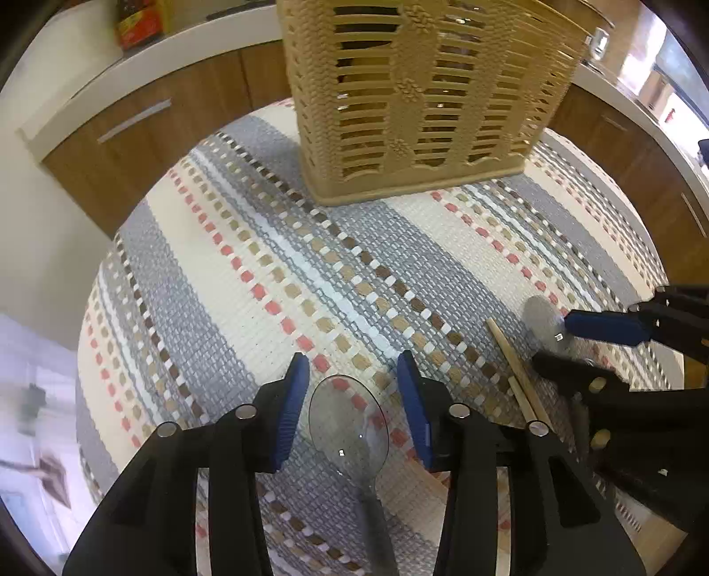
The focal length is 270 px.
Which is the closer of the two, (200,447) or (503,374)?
(200,447)

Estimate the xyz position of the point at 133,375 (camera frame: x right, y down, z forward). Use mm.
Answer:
(-136, 50, 121)

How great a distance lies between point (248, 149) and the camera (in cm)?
18.9

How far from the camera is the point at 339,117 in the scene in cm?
10.9

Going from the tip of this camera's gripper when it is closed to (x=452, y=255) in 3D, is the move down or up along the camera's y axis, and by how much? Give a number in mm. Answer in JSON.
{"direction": "up", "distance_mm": 57}

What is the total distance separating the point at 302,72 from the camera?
0.086 m

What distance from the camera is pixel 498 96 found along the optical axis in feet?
0.351

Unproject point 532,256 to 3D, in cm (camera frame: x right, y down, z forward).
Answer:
(11.8, -2.4, 15.2)

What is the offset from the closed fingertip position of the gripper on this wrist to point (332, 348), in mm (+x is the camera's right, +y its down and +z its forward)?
(-11, -8, 1)

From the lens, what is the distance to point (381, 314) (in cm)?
13.8

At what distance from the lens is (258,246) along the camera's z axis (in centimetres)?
15.3

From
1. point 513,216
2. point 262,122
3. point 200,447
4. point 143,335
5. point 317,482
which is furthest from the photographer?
point 262,122

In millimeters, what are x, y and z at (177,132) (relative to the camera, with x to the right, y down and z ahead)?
(-256, -233, 281)

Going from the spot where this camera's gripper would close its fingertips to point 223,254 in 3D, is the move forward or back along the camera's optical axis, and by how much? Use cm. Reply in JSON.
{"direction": "forward", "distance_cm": 2.1}

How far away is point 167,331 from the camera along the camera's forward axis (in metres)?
0.132

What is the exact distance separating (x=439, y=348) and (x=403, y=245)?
0.061 meters

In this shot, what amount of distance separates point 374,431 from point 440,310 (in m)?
0.070

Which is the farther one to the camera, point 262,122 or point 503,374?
point 262,122

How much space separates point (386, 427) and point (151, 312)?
15.2 centimetres

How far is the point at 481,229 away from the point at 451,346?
0.263 ft

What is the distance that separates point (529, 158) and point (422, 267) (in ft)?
0.573

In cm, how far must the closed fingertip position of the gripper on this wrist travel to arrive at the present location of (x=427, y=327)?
4.2

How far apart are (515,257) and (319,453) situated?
0.523 ft

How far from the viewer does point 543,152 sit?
202mm

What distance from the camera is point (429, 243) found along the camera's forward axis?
0.507 ft

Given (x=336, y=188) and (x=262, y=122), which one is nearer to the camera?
(x=336, y=188)

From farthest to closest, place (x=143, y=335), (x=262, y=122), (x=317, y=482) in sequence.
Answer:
(x=262, y=122), (x=143, y=335), (x=317, y=482)
